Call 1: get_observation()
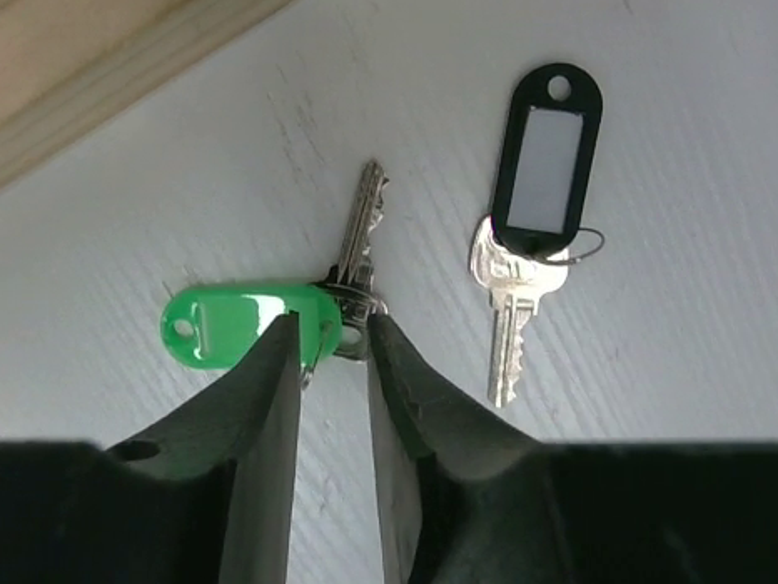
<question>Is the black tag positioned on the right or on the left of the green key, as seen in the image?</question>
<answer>right</answer>
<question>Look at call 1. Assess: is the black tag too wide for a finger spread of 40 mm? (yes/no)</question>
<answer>no</answer>
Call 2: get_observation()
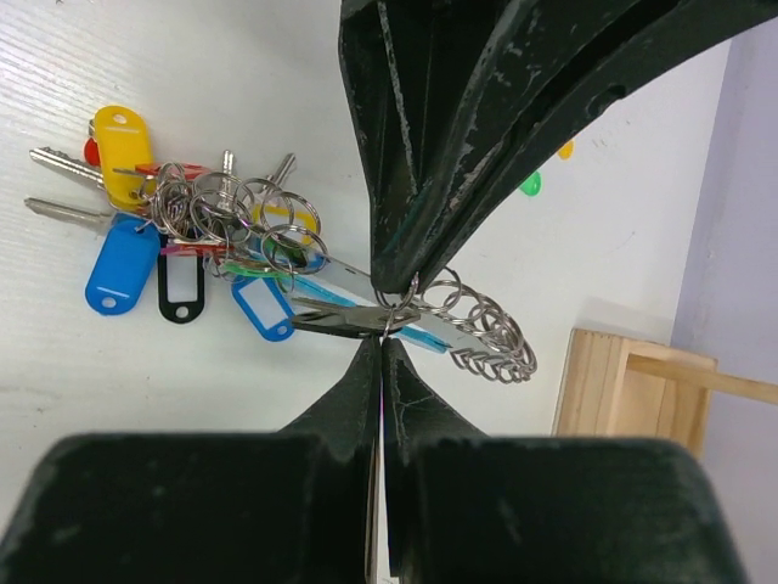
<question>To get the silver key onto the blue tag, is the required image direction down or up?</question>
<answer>down</answer>
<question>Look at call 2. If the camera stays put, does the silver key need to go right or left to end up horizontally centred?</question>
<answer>right</answer>
